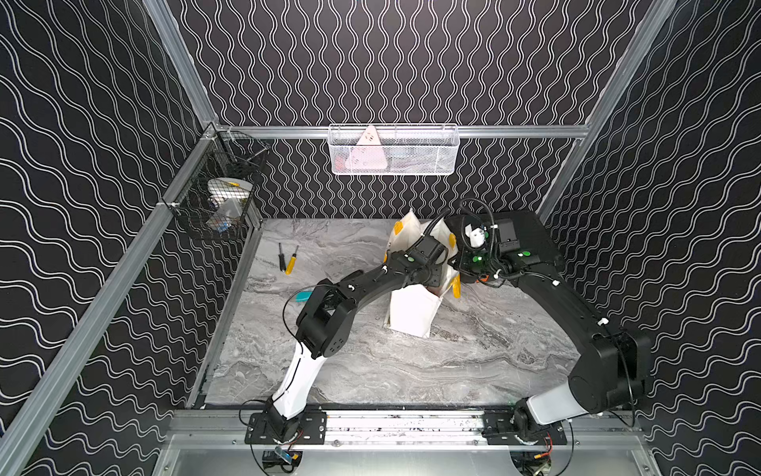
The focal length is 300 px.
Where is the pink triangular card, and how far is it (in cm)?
(367, 154), 88.1 cm
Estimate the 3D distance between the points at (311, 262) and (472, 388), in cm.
67.6
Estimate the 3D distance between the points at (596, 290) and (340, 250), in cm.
86.7
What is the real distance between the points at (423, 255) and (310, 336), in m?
0.337
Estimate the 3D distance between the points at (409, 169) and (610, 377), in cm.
70.4
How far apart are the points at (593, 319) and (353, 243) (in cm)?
82.4
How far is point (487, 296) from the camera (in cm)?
101.2
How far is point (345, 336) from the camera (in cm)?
57.0
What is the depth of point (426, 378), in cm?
84.4
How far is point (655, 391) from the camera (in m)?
0.715
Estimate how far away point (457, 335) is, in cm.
92.2
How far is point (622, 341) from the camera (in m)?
0.467
